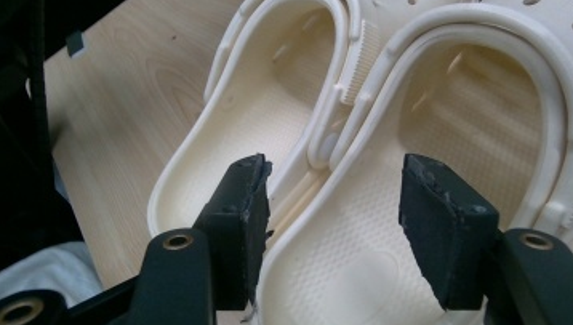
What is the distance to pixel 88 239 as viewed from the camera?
268 millimetres

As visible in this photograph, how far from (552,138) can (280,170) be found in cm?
10.6

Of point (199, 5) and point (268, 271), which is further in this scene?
point (199, 5)

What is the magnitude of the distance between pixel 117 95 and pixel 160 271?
333 millimetres

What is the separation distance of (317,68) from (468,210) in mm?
189

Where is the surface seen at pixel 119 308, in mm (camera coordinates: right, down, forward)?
(-31, 27, 66)

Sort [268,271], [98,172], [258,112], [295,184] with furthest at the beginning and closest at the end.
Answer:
1. [98,172]
2. [258,112]
3. [295,184]
4. [268,271]

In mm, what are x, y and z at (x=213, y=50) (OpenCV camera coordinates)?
(-69, -106, 334)

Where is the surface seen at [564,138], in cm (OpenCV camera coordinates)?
(8.3, -0.7, 9.8)

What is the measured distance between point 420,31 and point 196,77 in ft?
0.783

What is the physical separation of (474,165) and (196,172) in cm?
15.9

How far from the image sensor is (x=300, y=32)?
23.0 centimetres

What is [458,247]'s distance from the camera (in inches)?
2.90

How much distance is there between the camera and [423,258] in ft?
0.296

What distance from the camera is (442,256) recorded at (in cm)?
7.9

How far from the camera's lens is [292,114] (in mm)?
240

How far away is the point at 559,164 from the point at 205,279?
4.16 inches

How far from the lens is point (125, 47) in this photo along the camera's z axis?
1.292 feet

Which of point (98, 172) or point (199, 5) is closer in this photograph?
point (98, 172)

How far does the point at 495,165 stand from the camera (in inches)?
7.27

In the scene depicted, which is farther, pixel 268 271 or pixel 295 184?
pixel 295 184

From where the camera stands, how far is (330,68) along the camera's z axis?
0.156m

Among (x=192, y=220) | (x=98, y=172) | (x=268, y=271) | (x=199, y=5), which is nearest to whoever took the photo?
(x=268, y=271)
